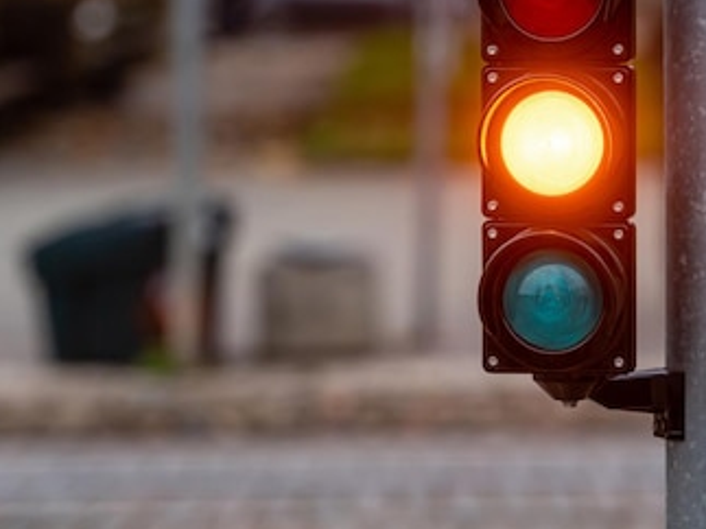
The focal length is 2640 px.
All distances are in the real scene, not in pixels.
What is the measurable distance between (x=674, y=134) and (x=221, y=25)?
8316 mm

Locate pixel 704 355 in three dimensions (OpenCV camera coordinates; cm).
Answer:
(53, 14, 396)

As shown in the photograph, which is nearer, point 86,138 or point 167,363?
point 167,363

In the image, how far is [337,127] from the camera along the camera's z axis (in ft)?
80.7

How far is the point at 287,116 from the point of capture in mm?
26625

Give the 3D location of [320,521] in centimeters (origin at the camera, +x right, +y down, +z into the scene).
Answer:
(-11, 90, 922)

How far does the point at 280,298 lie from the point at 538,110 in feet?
28.1

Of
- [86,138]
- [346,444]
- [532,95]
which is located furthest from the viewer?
[86,138]

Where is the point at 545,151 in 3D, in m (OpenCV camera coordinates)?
(0.28, -0.17, 3.90)

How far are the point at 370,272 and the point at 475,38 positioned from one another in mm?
15812

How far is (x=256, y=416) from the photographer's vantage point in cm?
1153

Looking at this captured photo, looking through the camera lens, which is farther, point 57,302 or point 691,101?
point 57,302

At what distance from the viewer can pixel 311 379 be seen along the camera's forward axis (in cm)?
1181

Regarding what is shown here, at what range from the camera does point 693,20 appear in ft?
12.9

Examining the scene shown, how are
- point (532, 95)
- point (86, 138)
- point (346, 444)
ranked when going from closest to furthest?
point (532, 95) → point (346, 444) → point (86, 138)

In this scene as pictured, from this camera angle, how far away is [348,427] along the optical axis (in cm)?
1154

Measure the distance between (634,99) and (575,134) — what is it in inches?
5.0

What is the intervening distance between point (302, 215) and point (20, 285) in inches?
141

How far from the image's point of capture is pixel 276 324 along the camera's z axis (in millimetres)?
12467

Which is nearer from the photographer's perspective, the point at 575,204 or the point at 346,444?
the point at 575,204

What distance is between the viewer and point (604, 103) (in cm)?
386

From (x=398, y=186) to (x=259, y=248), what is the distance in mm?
3791

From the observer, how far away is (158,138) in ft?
83.2
